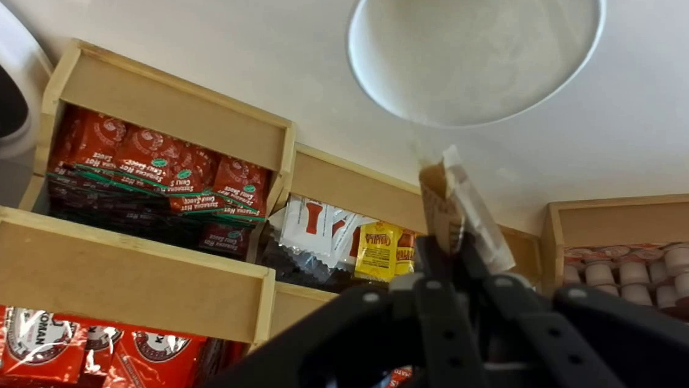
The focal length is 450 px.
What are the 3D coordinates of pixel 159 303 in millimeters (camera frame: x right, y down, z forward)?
(-113, 67, 279)

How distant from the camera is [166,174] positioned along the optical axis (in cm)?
32.8

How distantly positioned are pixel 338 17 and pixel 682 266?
434 millimetres

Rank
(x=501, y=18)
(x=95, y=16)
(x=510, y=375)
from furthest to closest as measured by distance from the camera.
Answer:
(x=95, y=16)
(x=501, y=18)
(x=510, y=375)

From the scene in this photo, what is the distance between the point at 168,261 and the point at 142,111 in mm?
113

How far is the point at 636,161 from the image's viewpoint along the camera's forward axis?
392 millimetres

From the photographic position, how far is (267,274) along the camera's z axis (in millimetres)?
315

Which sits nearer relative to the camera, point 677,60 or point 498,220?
point 677,60

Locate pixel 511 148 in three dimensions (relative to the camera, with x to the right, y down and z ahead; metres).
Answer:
(0.147, -0.040, 0.392)

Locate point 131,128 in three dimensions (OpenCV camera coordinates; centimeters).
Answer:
(-15.0, -4.6, 32.6)

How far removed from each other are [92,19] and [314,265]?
0.822 feet

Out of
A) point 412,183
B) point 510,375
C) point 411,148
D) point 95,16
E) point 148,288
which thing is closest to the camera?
point 510,375

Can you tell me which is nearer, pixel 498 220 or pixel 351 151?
pixel 351 151

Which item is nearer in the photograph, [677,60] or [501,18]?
[501,18]

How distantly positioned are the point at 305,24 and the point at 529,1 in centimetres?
15.1

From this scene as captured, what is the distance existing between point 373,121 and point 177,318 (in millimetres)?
210

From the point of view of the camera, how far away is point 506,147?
0.390m

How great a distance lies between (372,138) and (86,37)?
22.4cm

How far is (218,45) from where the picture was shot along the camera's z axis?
0.320 meters

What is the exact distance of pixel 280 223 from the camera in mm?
385

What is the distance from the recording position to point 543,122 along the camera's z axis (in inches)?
14.18

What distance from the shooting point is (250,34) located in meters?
0.309

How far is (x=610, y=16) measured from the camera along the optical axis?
272 mm
